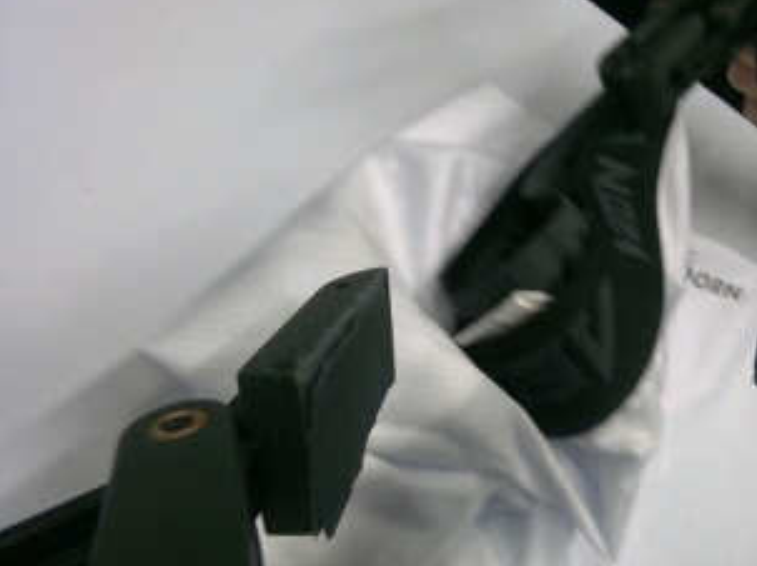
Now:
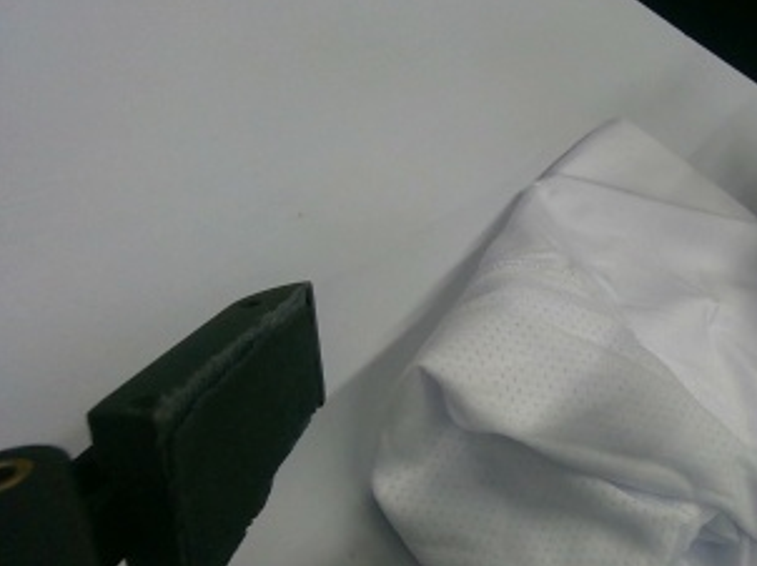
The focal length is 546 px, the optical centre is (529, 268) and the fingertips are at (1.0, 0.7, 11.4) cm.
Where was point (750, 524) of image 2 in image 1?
[527, 484]
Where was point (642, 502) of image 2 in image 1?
[415, 477]
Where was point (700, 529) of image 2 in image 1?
[488, 500]
